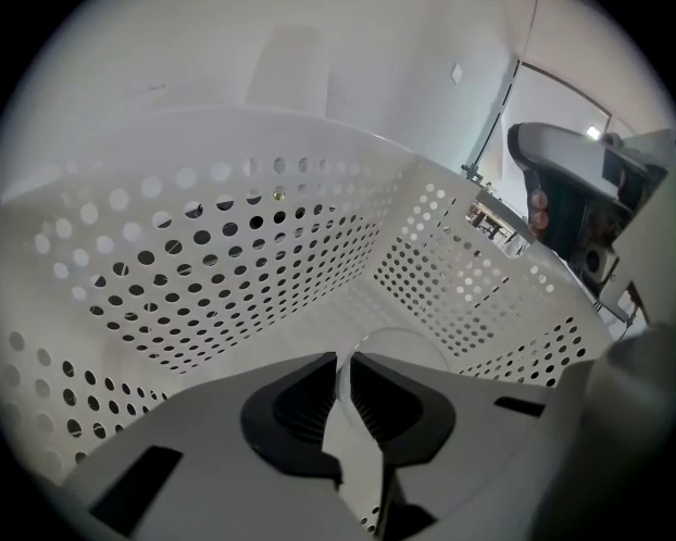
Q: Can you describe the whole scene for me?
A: A gripper with black fingertips is reaching into a white plastic container with many round holes, and it appears to be holding something clear or pale. A dark and grey device with someone's fingers beside it is at the right. Pale walls are visible in the background.
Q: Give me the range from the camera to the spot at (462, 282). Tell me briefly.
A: About 17.7 cm from the camera.
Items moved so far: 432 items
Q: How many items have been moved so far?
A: So far, 432 items have been moved.
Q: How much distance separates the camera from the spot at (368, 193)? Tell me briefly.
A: That's 15.4 cm.
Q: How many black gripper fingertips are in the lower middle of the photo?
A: There are two black gripper fingertips.
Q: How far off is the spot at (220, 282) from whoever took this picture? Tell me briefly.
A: 11.7 cm from the camera.
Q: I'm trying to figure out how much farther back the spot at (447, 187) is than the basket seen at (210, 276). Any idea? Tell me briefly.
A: Close to 5.4 cm.
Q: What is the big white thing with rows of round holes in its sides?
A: A plastic basket
